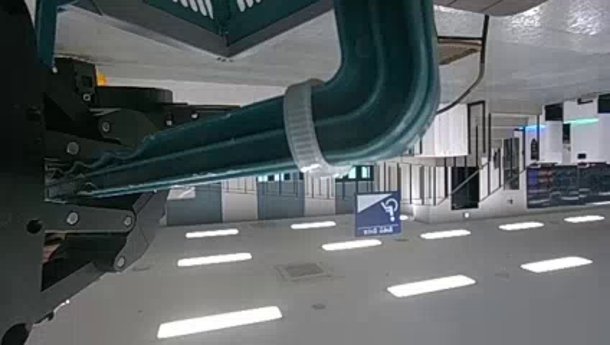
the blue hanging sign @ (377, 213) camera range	383 cm.
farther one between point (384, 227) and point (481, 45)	Point (384, 227).
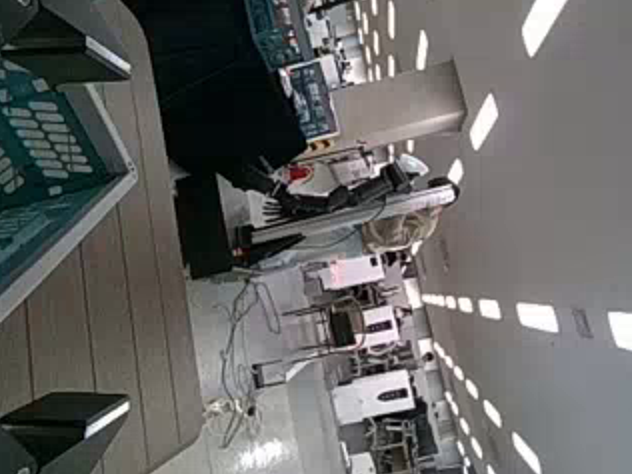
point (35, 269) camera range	27 cm.
